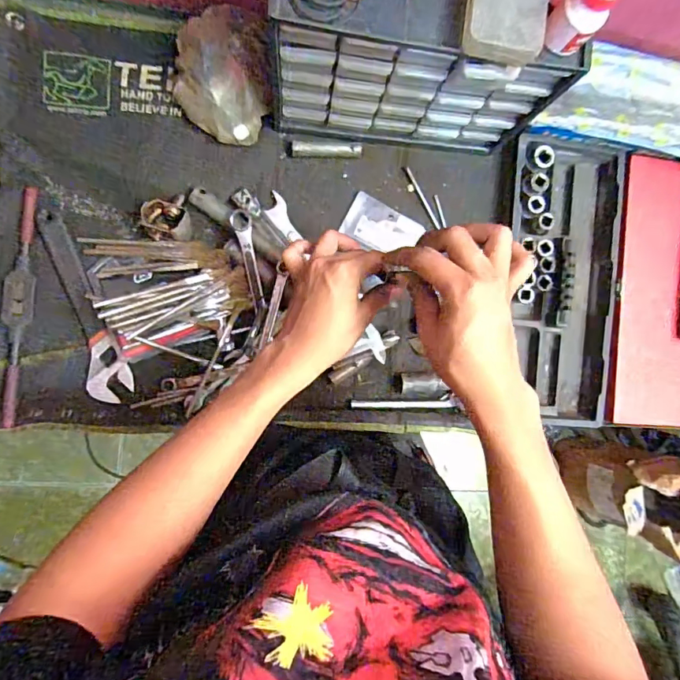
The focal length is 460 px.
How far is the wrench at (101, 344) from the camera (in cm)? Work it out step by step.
Opposite edges: (55, 213), (116, 405)
True size across the line of sight ≈ 23.9 cm
Size in the image = √((116 - 55)² + (405 - 213)²) = 201 px
Depth = focal length · true size / size in the image = 460 · 23.9 / 201 = 54.7 cm
